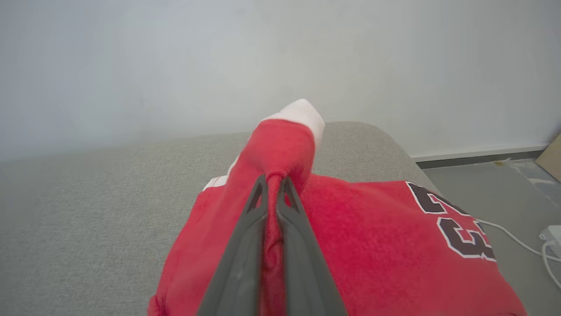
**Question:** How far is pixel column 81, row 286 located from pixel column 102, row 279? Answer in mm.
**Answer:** 16 mm.

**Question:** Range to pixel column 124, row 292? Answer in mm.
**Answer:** 159 mm.

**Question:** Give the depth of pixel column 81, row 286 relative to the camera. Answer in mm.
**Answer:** 160 mm.

